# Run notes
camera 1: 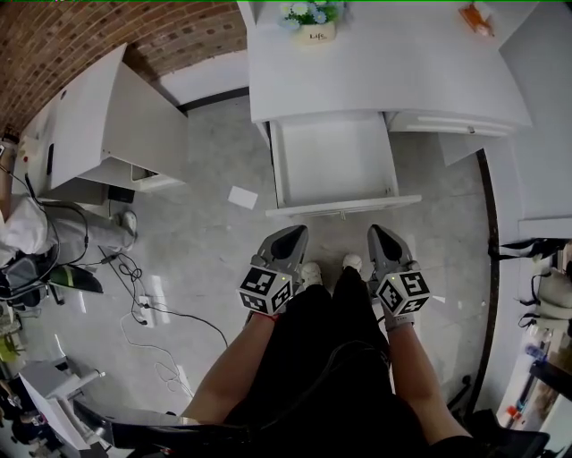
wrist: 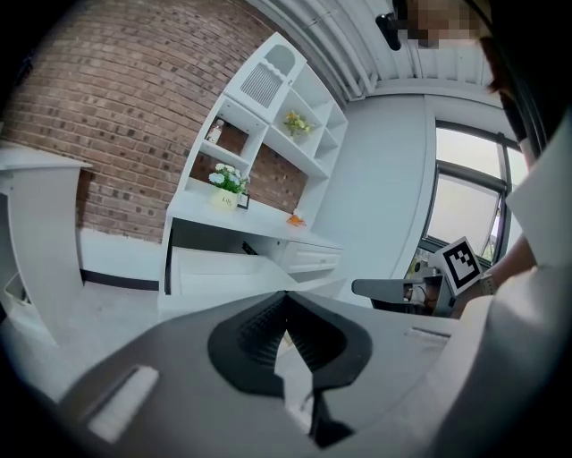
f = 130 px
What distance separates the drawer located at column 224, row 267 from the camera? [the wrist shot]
About 38.8 cm
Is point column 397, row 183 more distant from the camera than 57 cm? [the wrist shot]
Yes
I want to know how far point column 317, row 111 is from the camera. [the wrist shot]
About 96.4 cm
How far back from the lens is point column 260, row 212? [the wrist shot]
About 106.2 cm
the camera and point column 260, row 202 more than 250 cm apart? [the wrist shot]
No
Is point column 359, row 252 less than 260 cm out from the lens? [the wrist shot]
Yes
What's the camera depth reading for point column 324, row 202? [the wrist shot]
About 142.4 cm
